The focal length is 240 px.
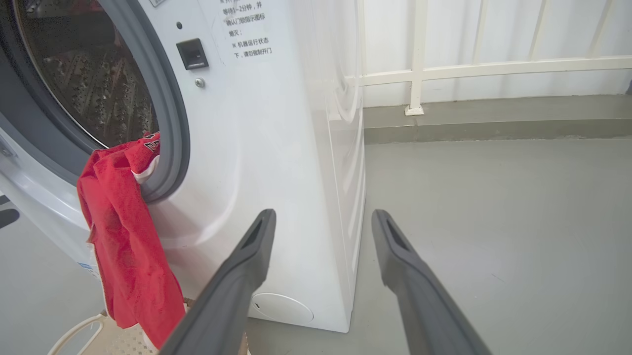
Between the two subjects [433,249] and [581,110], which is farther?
[581,110]

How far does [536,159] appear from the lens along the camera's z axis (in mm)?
759

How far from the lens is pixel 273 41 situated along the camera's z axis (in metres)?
0.162

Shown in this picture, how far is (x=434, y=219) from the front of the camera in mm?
630

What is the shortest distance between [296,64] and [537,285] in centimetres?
58.6

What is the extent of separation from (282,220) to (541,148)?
1.000 meters

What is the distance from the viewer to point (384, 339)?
0.420 m

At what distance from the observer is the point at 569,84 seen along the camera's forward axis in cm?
90.8

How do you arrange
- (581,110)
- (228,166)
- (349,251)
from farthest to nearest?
(581,110) > (349,251) > (228,166)

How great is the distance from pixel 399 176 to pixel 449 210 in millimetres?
208

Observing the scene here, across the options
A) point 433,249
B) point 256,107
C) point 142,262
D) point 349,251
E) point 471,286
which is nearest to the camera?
point 256,107

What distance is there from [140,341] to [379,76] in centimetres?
111.3

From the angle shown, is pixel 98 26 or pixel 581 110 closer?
pixel 98 26

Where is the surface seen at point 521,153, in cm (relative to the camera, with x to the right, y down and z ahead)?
(70.4, -14.4, 80.1)

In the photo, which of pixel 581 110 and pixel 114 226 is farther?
pixel 581 110

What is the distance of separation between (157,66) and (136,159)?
0.136 meters

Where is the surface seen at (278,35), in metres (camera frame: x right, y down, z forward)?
(-0.024, -0.107, 0.159)

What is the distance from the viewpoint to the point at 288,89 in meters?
0.179

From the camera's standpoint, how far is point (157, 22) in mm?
187

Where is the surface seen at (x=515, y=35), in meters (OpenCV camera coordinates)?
(0.727, -0.584, 0.836)

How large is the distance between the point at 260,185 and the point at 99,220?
23.0 centimetres

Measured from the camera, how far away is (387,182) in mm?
791

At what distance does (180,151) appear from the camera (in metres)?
0.262
